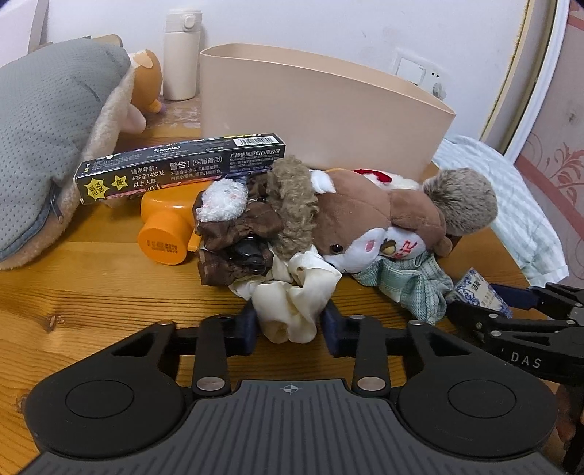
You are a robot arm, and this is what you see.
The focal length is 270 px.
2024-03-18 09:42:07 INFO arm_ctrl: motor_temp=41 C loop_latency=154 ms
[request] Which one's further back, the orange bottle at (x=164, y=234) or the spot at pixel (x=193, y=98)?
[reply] The spot at pixel (x=193, y=98)
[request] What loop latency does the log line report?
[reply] 154 ms
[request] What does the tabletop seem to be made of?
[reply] Wood
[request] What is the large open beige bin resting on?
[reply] A wooden table
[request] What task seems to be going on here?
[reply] Picking up soft toys
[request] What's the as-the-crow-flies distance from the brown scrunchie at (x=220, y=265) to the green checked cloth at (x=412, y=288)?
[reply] 12.2 cm
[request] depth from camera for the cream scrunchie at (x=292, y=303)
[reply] 13.1 cm
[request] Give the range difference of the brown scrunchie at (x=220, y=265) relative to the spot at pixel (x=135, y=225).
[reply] -5.2 cm
